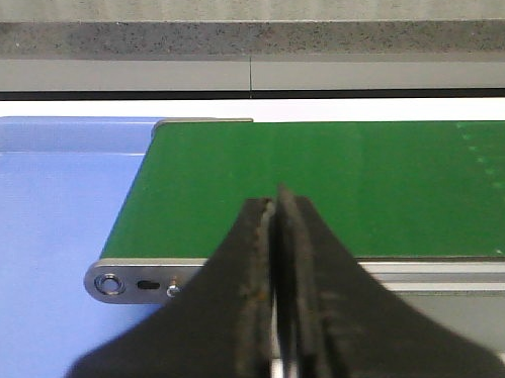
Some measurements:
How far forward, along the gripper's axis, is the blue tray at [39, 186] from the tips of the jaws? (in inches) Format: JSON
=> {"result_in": 11.2}
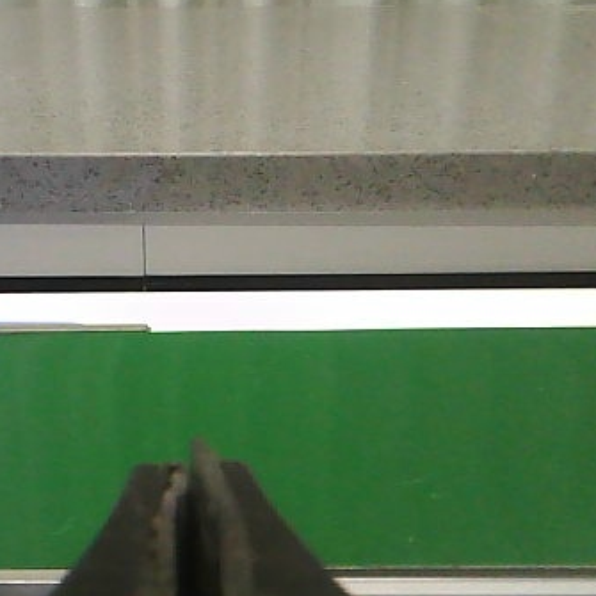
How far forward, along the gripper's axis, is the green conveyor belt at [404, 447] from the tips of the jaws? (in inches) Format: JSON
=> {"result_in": 6.9}
